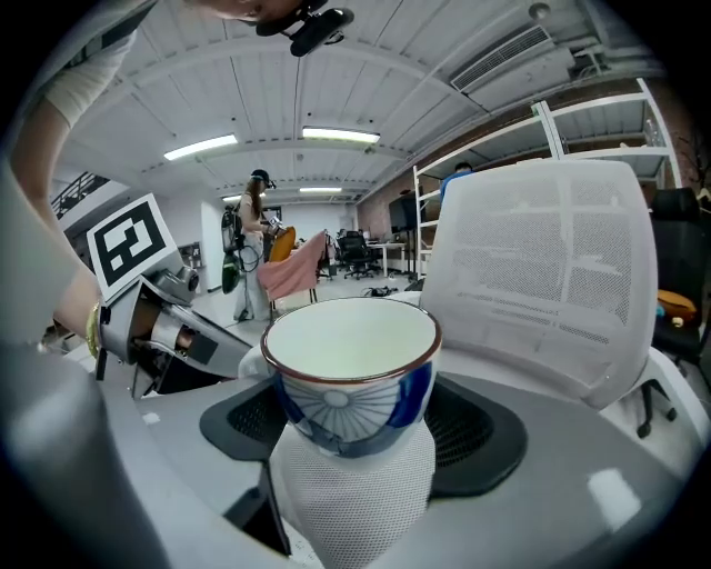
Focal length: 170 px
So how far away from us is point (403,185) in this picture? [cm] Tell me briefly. 357 centimetres or so.
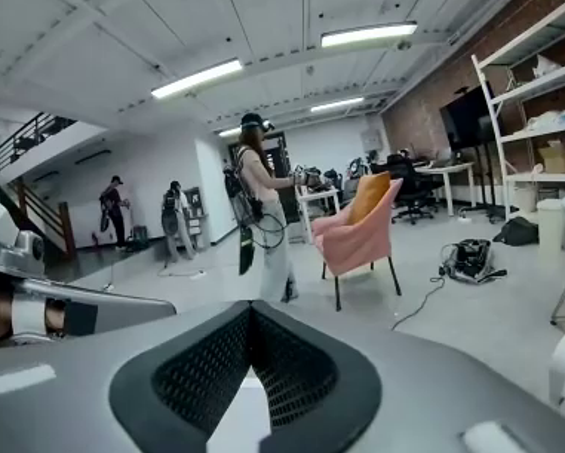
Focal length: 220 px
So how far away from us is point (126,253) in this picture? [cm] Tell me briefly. 369 centimetres or so.
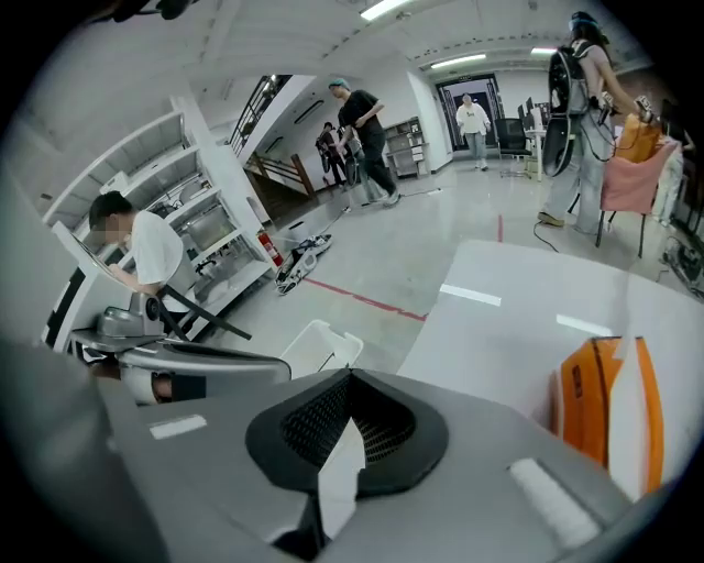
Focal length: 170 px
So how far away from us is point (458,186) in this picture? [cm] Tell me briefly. 192 centimetres or so.
